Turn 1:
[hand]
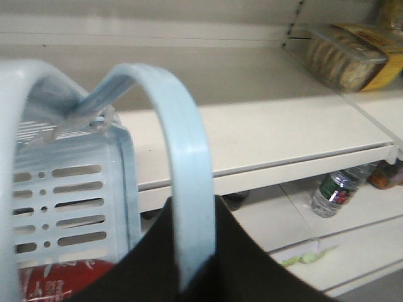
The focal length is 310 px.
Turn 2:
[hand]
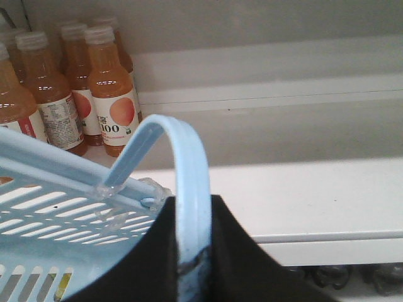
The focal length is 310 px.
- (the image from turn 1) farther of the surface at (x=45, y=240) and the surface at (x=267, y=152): the surface at (x=267, y=152)
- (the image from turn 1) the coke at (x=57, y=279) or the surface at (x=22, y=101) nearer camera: the surface at (x=22, y=101)
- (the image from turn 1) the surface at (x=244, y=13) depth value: 650 millimetres
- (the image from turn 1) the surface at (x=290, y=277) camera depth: 65 millimetres
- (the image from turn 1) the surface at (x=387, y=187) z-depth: 843 millimetres
